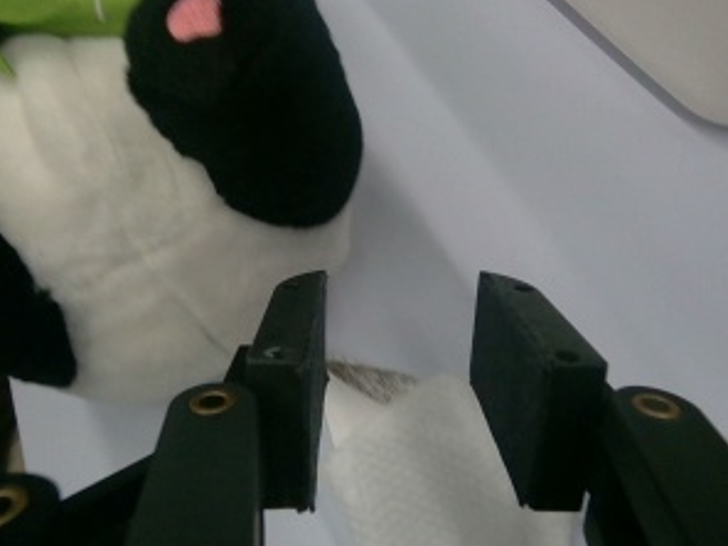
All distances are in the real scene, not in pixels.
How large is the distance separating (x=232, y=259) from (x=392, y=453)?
0.299 feet

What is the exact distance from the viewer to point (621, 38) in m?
0.26

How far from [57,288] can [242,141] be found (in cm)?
7.3

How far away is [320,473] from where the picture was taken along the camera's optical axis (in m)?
0.19

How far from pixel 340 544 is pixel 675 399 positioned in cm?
14.3

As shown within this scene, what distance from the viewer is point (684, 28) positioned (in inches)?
8.85

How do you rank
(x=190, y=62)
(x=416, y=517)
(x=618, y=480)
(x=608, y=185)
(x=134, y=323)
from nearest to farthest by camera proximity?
1. (x=618, y=480)
2. (x=190, y=62)
3. (x=134, y=323)
4. (x=416, y=517)
5. (x=608, y=185)

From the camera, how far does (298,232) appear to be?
168mm

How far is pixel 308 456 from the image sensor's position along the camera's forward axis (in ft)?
0.25

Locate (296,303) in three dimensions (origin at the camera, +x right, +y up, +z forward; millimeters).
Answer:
(-12, -5, 93)

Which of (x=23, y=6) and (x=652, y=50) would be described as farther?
(x=652, y=50)

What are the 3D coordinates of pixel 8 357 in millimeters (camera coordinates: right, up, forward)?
(-103, -25, 151)

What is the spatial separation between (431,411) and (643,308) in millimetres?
93

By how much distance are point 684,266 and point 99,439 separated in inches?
9.53

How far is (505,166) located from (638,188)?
0.06 meters

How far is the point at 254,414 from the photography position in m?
0.07

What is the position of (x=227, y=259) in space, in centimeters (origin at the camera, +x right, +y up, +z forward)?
(-4.2, 0.4, 16.1)

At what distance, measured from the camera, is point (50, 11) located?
0.14 meters

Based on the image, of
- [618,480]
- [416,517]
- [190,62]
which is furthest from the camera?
[416,517]

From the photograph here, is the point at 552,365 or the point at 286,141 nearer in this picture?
the point at 552,365

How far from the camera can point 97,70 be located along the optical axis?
14.4cm

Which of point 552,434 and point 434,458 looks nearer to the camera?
point 552,434

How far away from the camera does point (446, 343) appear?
21.1cm
